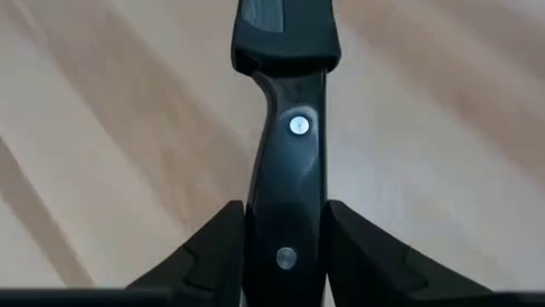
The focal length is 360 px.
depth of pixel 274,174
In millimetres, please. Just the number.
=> 95
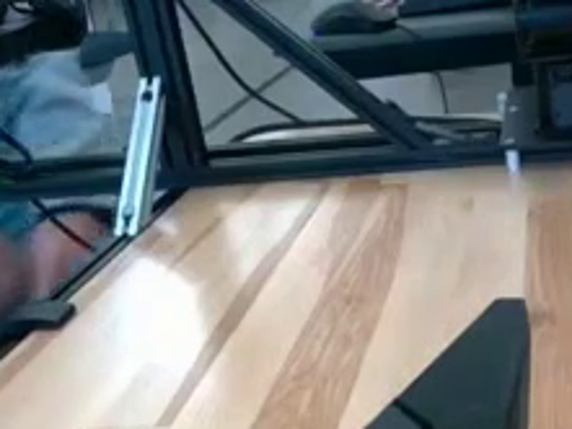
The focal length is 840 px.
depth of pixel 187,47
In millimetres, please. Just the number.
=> 844
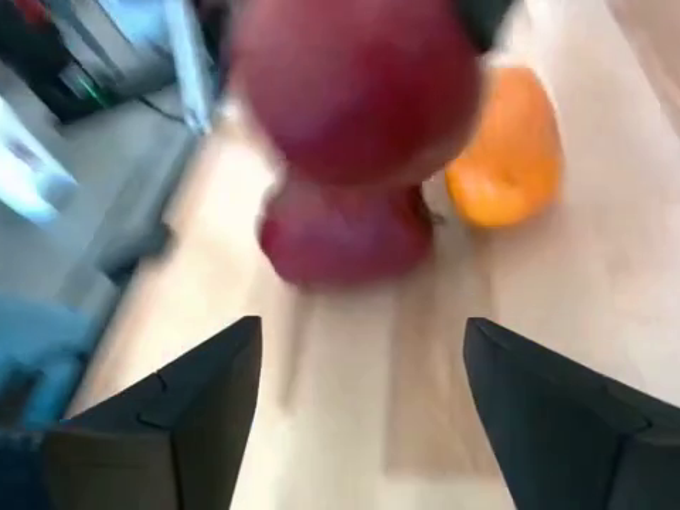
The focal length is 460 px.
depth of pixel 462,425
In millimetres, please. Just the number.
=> 172
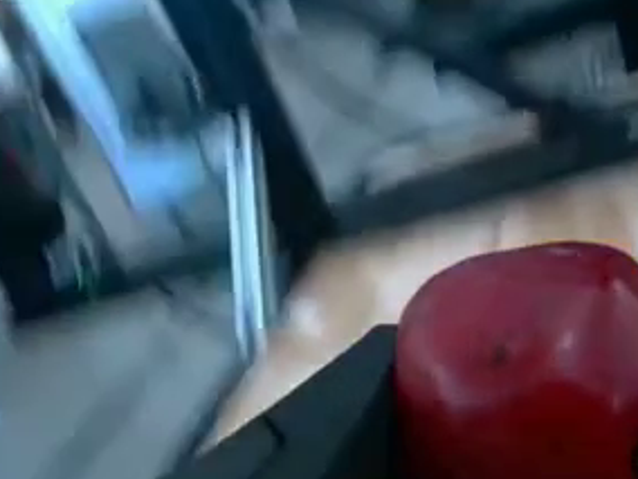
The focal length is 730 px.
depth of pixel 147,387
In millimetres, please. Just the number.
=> 482
